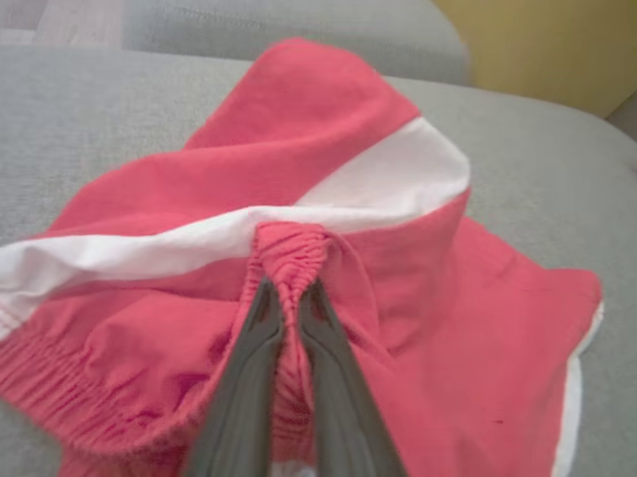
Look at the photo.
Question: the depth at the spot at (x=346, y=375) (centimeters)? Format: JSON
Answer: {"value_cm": 6.5}

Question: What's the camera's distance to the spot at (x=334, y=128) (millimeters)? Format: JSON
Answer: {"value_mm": 118}

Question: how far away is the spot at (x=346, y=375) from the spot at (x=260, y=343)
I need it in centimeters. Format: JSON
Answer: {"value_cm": 2.0}

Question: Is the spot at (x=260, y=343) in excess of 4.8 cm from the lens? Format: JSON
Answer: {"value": true}

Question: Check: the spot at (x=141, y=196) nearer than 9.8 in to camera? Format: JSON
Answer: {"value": true}

